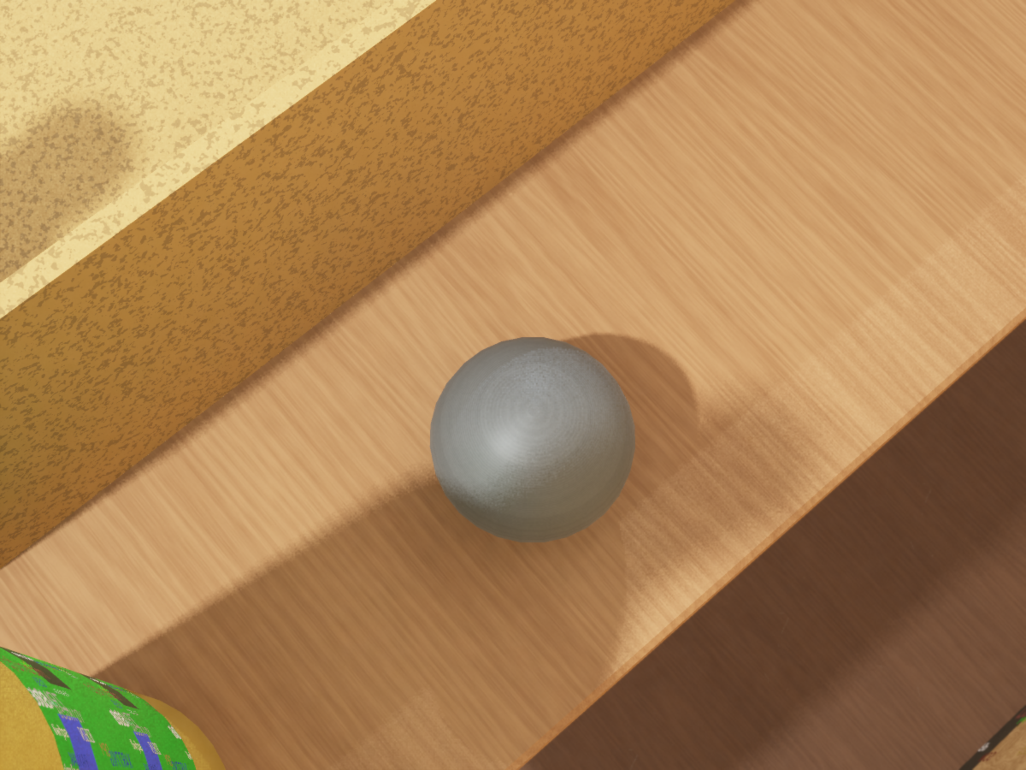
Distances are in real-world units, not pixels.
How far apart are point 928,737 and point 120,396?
2.618ft

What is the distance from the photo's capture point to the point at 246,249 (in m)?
0.349

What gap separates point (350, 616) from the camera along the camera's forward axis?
0.395m

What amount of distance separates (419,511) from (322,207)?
97mm

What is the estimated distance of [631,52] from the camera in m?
0.428

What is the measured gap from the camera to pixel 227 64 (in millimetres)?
445

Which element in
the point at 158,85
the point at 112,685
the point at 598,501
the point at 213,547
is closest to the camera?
the point at 112,685

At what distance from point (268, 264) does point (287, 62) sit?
4.25 inches

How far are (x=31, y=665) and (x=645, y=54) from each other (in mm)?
271

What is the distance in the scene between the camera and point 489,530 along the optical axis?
0.374 meters

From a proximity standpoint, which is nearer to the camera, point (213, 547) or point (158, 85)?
point (213, 547)

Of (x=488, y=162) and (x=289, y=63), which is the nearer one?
(x=488, y=162)

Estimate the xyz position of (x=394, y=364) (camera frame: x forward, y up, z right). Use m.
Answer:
(0.418, 0.006, -0.036)

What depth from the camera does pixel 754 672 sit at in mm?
1017

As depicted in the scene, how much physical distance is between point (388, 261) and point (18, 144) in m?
0.125

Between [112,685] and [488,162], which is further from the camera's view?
[488,162]

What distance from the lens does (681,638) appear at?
1.024m

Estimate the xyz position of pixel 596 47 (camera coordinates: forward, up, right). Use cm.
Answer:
(40.5, 9.9, 2.5)

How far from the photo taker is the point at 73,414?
0.354 m

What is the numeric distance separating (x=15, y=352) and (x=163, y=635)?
0.378ft

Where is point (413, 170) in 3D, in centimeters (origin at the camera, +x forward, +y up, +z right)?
(38.3, 6.0, -2.8)

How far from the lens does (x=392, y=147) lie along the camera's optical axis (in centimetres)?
36.2

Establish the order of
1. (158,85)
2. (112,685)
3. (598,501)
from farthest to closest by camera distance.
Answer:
(158,85), (598,501), (112,685)
